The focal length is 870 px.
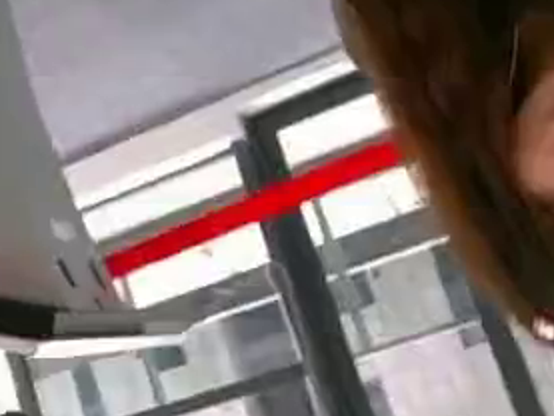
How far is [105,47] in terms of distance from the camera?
9.243 ft

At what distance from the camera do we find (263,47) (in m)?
3.265

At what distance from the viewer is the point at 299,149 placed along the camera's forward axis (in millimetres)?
3999

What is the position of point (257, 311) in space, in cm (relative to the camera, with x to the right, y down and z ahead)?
(-10.2, 46.5, 391.4)

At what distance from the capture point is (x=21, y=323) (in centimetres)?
111.4

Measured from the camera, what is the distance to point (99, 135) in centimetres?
357.4

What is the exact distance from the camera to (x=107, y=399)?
4.041 metres

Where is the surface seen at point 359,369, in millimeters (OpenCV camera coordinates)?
(320, 660, 3594)

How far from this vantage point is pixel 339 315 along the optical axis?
11.933 ft

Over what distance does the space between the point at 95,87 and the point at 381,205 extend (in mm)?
1302

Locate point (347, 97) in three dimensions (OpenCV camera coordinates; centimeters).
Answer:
(27.7, -46.6, 381.7)

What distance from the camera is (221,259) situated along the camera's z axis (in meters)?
4.014

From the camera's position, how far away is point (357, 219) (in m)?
3.708
